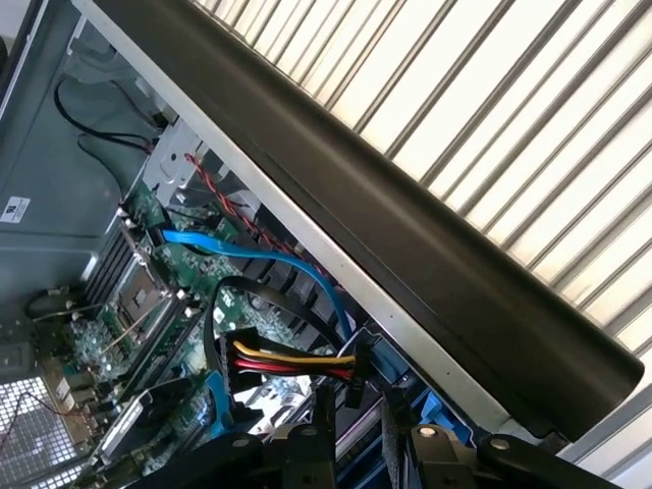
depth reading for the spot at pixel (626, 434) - 25.1cm
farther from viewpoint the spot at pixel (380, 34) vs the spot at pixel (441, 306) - The spot at pixel (380, 34)
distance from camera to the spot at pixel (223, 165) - 23.5cm
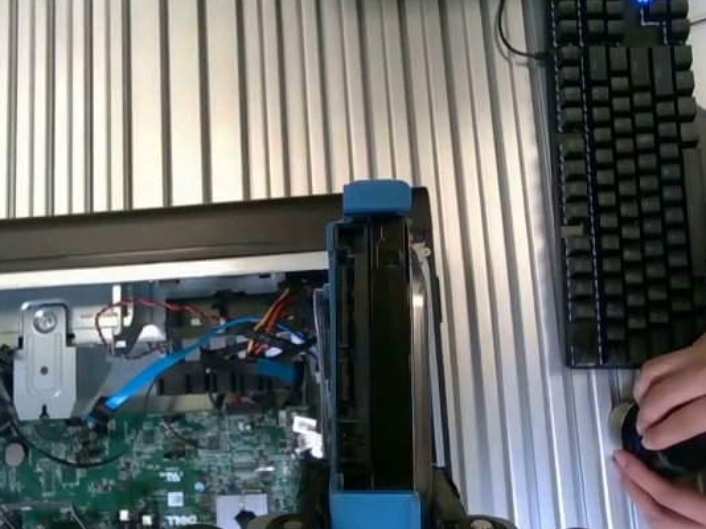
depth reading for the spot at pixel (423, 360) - 11.8cm
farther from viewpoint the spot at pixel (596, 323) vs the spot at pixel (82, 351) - The spot at pixel (596, 323)
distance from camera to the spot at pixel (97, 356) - 40.7cm
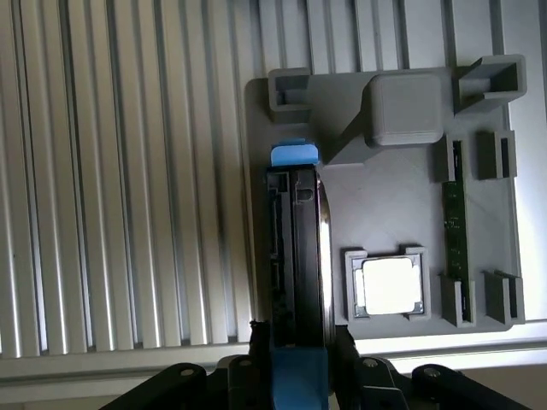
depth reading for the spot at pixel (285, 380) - 11.2cm
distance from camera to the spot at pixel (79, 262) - 28.1cm
